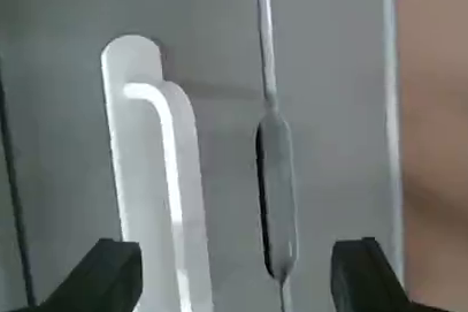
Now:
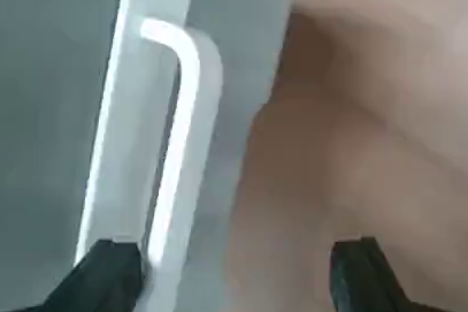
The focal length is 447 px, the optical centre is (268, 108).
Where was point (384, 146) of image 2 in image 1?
out of view
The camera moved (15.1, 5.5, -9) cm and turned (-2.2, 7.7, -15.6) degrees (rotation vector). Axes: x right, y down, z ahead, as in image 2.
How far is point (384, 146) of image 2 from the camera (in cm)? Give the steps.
Match in image 1: out of view, so can't triangulate
Depth by eye ≈ 36.6 cm
